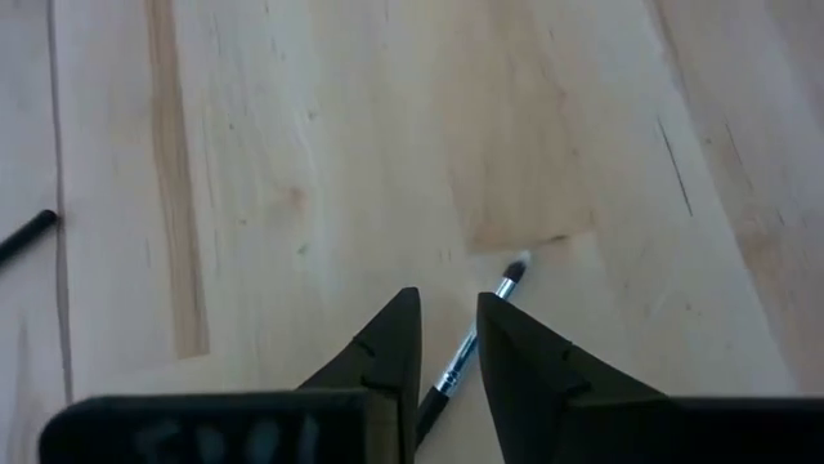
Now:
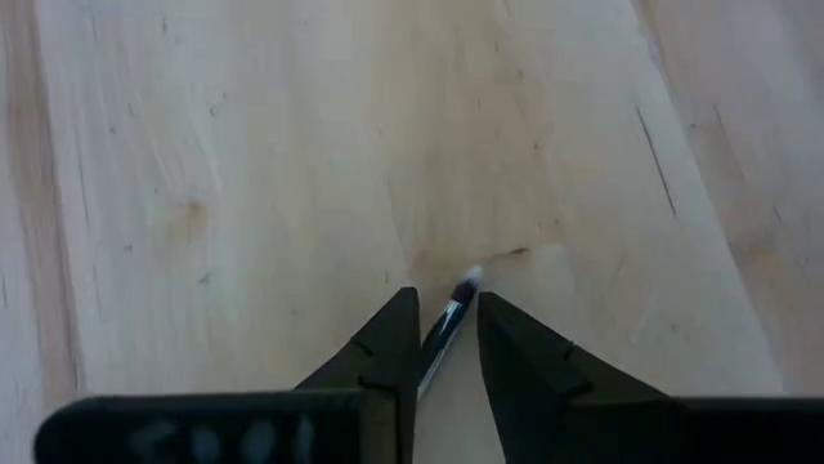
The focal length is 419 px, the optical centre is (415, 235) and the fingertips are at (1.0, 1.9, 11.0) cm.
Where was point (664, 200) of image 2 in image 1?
[683, 203]
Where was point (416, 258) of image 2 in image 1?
[473, 242]
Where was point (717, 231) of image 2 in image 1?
[727, 230]
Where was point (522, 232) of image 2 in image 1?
[562, 223]
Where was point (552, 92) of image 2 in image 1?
[588, 108]
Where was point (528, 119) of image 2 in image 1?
[567, 129]
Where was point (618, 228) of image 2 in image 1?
[643, 224]
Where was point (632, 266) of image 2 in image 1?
[653, 254]
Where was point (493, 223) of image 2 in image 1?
[539, 214]
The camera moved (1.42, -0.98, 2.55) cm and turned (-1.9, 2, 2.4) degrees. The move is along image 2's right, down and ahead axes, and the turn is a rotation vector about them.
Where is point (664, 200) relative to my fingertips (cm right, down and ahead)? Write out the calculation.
Same point in image 1: (683, 203)
Lens distortion: small
With the camera's turn undone = (683, 203) rotated by (1.9, -2, -2.4) degrees = (662, 179)
Shift in y = 179 − 200 = -21 px
Pixels from centre = 179 − 235 = -56 px
Depth = (focal length × move down − pixels from centre × move ahead) ÷ shift = (419 × (-0.98) − (-56) × 2.55) ÷ (-21) = (-410.62 − (-142.8)) ÷ (-21) = -267.82 ÷ (-21) = 12.8 cm
Right of the camera = (x − centre x) × depth ÷ focal length = (664 − 415) × 12.8 ÷ 419 = 7.6 cm
Down from the camera = (y − centre y) × depth ÷ focal length = (200 − 235) × 12.8 ÷ 419 = -1.1 cm
Offset = (right, down, depth) − fingertips = (7.6, -1.1, 12.8) − (1.0, 1.9, 11.0) = (6.6, -3.0, 1.8) cm
Would closing now pinch that exact spot? no
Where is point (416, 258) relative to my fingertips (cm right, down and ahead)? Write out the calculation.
Same point in image 1: (473, 242)
Lens distortion: small
With the camera's turn undone = (473, 242) rotated by (1.9, -2, -2.4) degrees = (458, 226)
Shift in x = 458 − 416 = 42 px
Pixels from centre = 458 − 415 = 43 px
Depth = (focal length × move right − pixels from centre × move ahead) ÷ shift = (419 × 1.42 − 43 × 2.55) ÷ 42 = (594.98 − 109.65) ÷ 42 = 485.33 ÷ 42 = 11.6 cm
Right of the camera = (x − centre x) × depth ÷ focal length = (416 − 415) × 11.6 ÷ 419 = 0.0 cm
Down from the camera = (y − centre y) × depth ÷ focal length = (258 − 235) × 11.6 ÷ 419 = 0.6 cm
Offset = (right, down, depth) − fingertips = (0.0, 0.6, 11.6) − (1.0, 1.9, 11.0) = (-1.0, -1.3, 0.6) cm
Would closing now pinch that exact spot? maybe
